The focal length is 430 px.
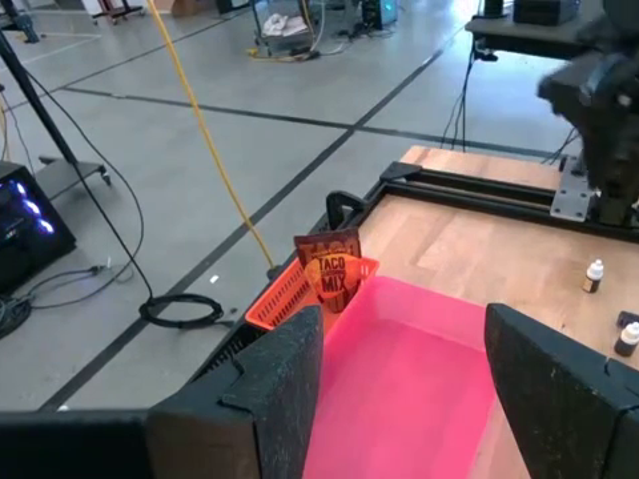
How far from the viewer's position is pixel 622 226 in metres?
0.58

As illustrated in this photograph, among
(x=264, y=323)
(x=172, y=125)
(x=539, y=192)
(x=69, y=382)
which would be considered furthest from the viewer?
(x=172, y=125)

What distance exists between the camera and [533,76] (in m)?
3.10

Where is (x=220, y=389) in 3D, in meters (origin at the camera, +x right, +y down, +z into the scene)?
(-0.015, 0.022, 0.066)

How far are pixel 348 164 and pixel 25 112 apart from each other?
2.99 meters

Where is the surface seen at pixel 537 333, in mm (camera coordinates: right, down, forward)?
(43, 19, 81)

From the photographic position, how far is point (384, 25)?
15.171 feet

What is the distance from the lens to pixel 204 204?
2.47 meters

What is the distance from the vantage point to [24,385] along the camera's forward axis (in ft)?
5.58

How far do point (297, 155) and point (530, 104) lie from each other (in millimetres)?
1590

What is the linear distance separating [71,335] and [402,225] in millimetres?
1681

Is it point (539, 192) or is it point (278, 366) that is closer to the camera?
point (278, 366)

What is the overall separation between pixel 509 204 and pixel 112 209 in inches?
96.24

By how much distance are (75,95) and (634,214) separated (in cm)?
485.8

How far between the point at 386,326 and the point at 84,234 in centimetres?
232.2

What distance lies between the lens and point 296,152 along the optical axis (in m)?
2.78

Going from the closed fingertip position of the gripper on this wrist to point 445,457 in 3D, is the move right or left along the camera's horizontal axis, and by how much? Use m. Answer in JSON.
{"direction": "right", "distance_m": 0.103}

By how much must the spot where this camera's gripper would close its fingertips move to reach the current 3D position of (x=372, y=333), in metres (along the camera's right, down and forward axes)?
(0.047, 0.099, 0.436)

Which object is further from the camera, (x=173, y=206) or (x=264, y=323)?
(x=173, y=206)

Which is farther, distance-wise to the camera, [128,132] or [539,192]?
[128,132]

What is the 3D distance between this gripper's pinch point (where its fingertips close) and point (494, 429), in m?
0.39

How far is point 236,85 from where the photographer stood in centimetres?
392.7

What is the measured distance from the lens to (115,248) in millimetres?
2296

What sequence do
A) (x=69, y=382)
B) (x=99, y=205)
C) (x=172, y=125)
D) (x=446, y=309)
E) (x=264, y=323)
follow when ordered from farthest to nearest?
(x=172, y=125), (x=99, y=205), (x=69, y=382), (x=264, y=323), (x=446, y=309)

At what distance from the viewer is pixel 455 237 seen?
2.144ft

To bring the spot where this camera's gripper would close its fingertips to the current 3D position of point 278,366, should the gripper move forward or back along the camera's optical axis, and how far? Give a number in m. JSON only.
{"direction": "back", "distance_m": 0.035}

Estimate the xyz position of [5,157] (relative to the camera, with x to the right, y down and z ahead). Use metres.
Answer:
(-2.150, -0.564, 3.179)
